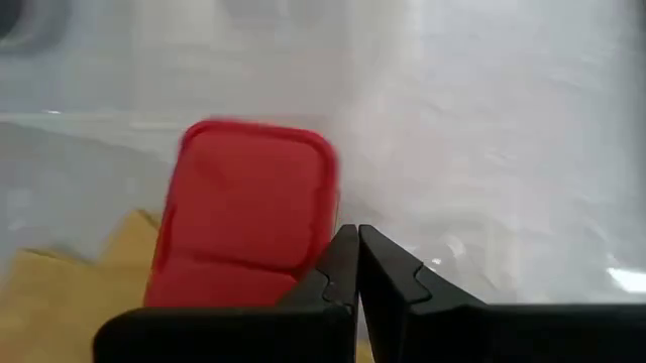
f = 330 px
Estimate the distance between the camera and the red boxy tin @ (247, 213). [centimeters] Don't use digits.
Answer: Ten centimetres
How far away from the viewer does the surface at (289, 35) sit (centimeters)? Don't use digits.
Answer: Nineteen centimetres
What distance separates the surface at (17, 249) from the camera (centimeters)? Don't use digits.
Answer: Eighteen centimetres
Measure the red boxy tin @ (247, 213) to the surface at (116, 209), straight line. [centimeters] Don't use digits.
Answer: Twelve centimetres
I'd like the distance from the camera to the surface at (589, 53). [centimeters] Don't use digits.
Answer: Eighteen centimetres
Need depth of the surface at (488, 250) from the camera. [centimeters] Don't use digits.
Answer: Seventeen centimetres
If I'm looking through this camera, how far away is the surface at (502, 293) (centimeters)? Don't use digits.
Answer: Sixteen centimetres
